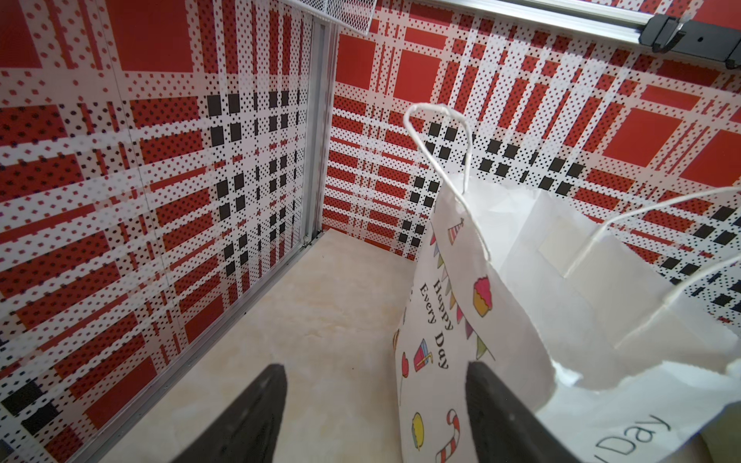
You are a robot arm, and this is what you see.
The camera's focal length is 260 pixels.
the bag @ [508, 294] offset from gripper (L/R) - Right by 0.072m.
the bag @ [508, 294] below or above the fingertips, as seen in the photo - Above.
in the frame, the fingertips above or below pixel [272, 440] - Above.
